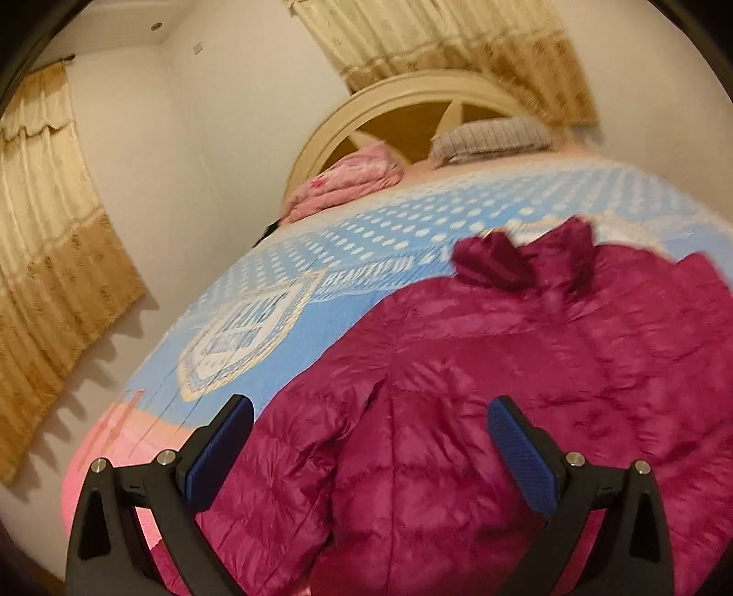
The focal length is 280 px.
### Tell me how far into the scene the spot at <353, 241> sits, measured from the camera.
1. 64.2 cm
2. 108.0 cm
1

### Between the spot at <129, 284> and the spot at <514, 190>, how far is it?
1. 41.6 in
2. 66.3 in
2

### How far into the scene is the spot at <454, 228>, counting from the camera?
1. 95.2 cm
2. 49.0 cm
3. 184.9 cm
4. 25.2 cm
2

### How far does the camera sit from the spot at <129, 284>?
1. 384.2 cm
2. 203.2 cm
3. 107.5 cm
3

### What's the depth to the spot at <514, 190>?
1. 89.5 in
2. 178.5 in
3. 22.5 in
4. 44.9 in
3

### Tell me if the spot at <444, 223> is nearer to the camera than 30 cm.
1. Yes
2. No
2

